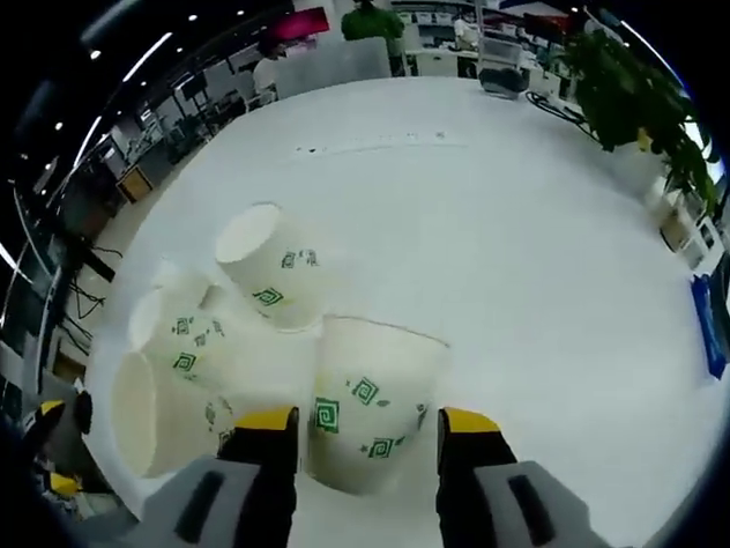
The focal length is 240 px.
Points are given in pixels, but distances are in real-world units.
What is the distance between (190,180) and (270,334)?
0.551 m

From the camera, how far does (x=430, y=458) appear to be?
0.382ft

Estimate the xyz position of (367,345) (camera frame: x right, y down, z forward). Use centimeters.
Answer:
(0.1, 2.8, 9.4)

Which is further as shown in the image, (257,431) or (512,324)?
(512,324)

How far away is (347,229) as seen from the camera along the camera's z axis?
0.238 meters

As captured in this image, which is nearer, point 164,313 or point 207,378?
point 164,313

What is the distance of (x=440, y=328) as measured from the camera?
0.165m

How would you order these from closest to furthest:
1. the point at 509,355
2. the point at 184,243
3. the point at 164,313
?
the point at 164,313
the point at 509,355
the point at 184,243

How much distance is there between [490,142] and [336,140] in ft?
0.826

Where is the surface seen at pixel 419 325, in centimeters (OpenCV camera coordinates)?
(4.0, 3.7, 17.0)

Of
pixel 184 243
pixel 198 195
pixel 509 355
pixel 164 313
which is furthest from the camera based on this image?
pixel 198 195

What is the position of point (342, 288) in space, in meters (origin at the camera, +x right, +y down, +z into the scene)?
(-0.019, 0.012, 0.199)

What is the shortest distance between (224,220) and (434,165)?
29.5 centimetres

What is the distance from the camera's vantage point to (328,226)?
24.5 cm

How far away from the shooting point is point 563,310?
0.150 m

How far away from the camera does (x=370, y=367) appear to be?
3.53 inches

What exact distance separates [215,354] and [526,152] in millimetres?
464

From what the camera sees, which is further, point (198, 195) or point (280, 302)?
point (198, 195)

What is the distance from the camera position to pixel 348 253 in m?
0.219

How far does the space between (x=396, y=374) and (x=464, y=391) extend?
0.081m

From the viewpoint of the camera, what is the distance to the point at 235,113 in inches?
115.84

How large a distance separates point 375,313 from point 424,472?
120 millimetres

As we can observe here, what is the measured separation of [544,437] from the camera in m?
0.103
